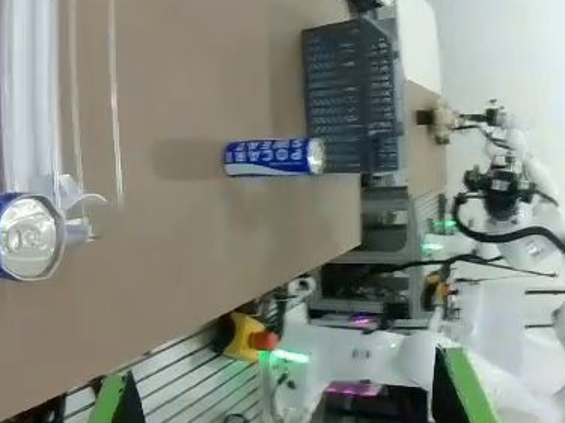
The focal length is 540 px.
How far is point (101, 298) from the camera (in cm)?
53.5
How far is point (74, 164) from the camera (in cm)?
50.0
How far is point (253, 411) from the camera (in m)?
1.107
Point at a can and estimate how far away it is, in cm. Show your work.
Pixel: (255, 157)
Opposite edges: (223, 157), (324, 157)
Size in pixels = 324 - 223 = 101 px
Actual size ≈ 14.3 cm
Depth = focal length × actual size / size in pixels = 540 × 14.3 / 101 = 76.5 cm
